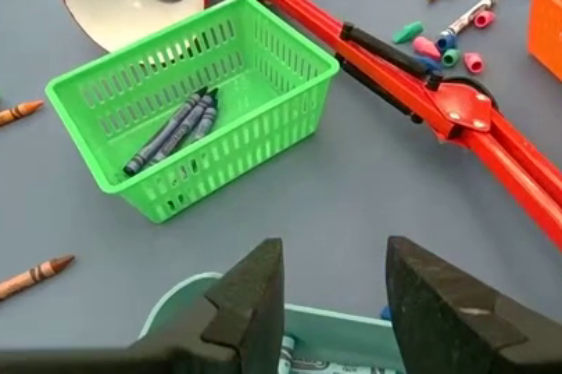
Width-wise, the green basket seen at (232, 50) comes in at 15 cm.
The depth of the green basket seen at (232, 50) is 34 cm.
The adjacent brown crayon seen at (53, 266) is at a depth of 26 cm.
